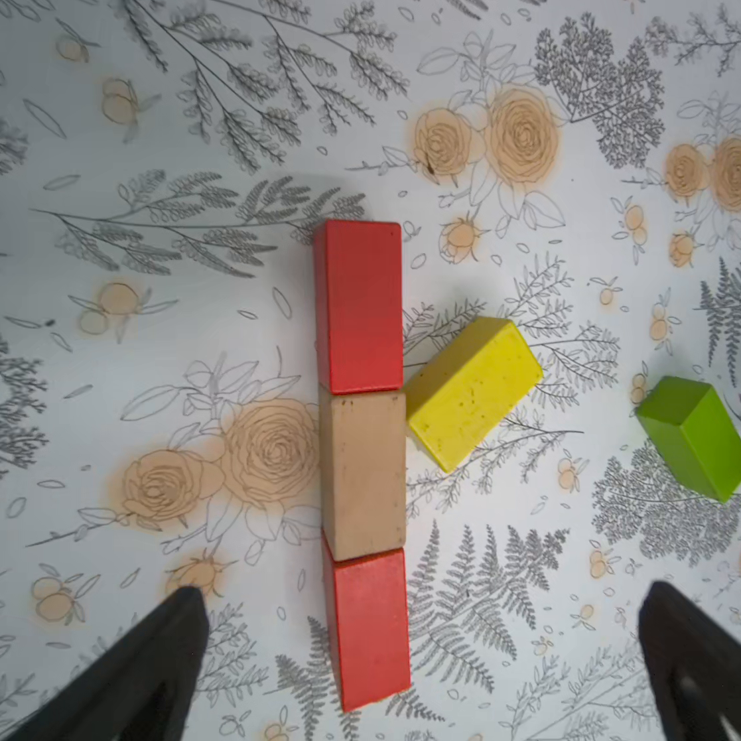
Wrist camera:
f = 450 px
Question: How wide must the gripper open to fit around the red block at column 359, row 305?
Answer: Roughly 3.1 centimetres.

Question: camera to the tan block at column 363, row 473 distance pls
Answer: 16.8 centimetres, roughly.

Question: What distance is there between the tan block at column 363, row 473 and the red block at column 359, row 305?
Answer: Straight line: 5.9 centimetres.

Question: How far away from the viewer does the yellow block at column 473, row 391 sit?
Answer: About 18.1 centimetres from the camera.

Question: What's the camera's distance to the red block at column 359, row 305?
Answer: It's about 16.1 centimetres away.

